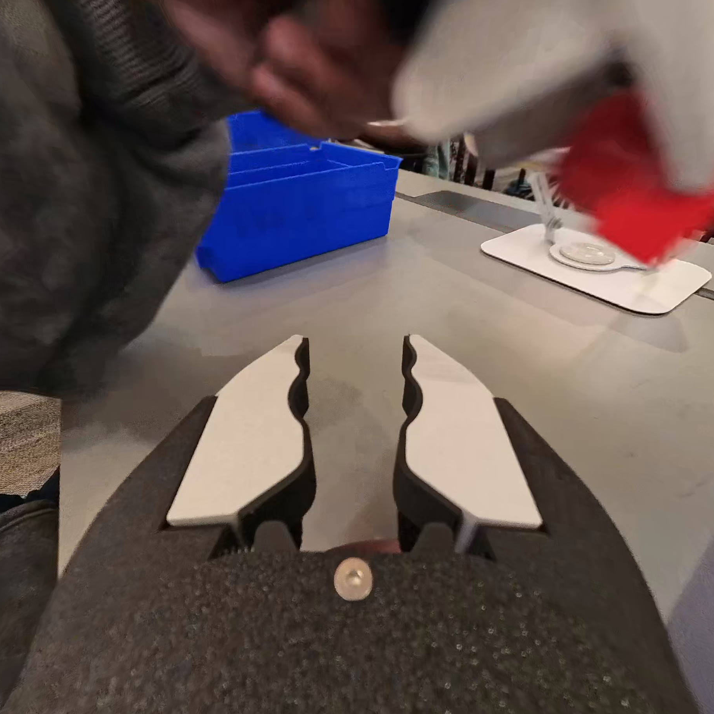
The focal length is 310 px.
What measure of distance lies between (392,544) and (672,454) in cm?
19.1

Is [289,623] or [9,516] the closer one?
[289,623]

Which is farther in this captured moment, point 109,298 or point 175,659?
point 109,298

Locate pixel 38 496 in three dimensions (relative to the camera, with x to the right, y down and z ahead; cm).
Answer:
(-31.5, 13.8, 31.1)

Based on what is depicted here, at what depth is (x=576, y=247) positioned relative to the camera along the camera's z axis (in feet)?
1.37

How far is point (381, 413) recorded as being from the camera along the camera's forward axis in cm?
23.2

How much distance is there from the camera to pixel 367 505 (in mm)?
181

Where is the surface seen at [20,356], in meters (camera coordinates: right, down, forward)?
(-0.190, 0.000, 0.179)

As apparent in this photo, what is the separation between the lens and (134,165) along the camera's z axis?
0.506ft

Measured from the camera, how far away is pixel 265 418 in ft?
0.28

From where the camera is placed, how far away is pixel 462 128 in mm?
79

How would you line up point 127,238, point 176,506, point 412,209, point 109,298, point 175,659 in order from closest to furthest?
point 175,659
point 176,506
point 127,238
point 109,298
point 412,209

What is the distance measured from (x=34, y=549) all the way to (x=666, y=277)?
65.3 centimetres

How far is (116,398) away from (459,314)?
317mm

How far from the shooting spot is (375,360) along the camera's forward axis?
10.86 inches

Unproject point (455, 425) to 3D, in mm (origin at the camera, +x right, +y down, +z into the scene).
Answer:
(26, 18, 83)

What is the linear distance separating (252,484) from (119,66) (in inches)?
6.42

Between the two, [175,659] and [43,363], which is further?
[43,363]

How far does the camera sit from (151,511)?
62mm

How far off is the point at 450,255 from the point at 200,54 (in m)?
0.37

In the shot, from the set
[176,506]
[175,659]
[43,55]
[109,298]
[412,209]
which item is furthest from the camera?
[412,209]

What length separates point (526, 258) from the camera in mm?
416

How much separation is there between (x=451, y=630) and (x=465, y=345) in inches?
10.46
